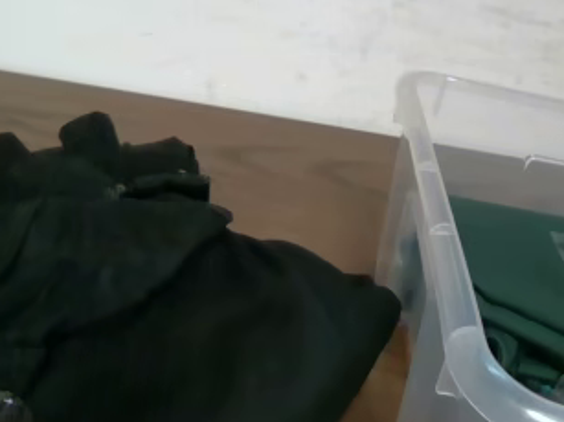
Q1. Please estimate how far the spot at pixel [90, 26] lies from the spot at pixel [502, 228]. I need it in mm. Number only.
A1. 429

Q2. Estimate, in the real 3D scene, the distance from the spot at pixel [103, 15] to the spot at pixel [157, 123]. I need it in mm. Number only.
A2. 118

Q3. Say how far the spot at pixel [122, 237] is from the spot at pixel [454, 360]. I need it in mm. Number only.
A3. 178

